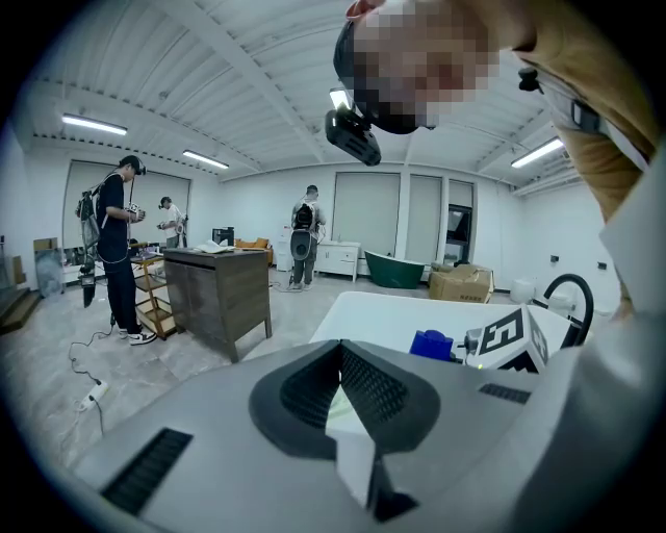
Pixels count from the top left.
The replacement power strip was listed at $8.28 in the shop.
I'd like the distance from the camera to the point at column 362, row 213.
Answer: 3.48m, roughly.
How far from the camera would you say the wooden counter located at column 220, row 297 is?
Answer: Close to 0.77m.
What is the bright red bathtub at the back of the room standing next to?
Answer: The bathtub is dark green rather than bright red, and it stands beside a cardboard box.
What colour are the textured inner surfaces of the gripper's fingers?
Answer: The textured inner surfaces of the fingers are black.
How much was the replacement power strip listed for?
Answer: The replacement power strip was listed for $8.28.
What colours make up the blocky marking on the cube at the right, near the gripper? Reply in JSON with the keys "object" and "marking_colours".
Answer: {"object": "cube", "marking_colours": ["black", "white"]}
